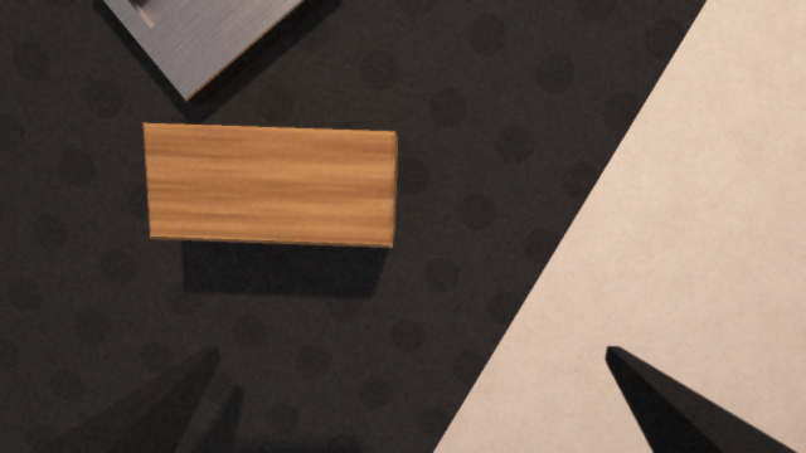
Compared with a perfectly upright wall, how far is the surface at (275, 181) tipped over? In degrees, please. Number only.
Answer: 90
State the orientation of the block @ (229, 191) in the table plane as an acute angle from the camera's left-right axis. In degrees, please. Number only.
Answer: 2
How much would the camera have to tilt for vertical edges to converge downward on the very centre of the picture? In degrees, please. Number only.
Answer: 9
